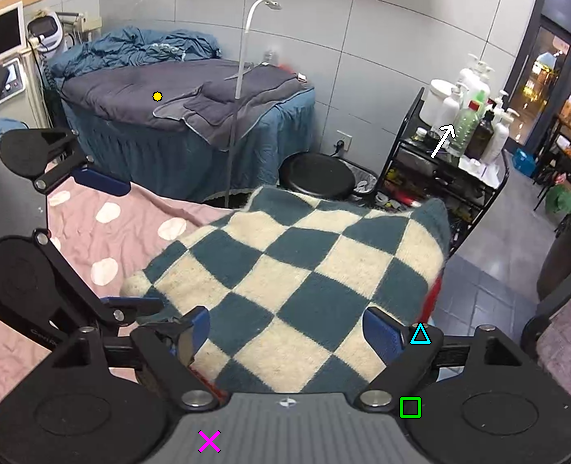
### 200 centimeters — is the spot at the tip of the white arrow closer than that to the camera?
yep

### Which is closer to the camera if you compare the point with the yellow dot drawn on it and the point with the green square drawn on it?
point with the green square drawn on it

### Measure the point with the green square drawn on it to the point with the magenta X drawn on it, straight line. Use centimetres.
4.0

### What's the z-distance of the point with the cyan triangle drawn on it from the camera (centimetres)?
8.5

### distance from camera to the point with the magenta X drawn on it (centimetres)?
4.4

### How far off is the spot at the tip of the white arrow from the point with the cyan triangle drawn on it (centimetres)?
93.8

